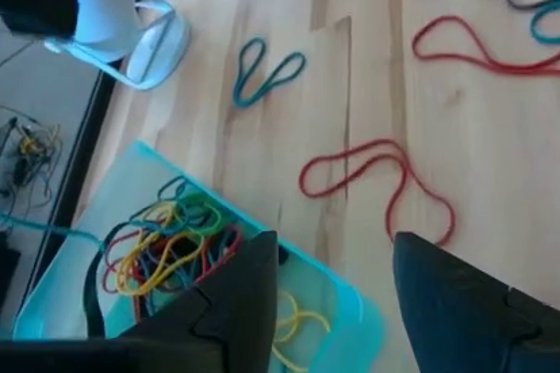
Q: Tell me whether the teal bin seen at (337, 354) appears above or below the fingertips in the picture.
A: The teal bin seen at (337, 354) appears below the fingertips in the picture.
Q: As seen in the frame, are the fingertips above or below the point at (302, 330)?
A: In the frame, the fingertips are above the point at (302, 330).
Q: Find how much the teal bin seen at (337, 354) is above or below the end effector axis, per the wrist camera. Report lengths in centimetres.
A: The teal bin is 12cm down.
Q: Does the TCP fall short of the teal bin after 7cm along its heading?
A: Yes
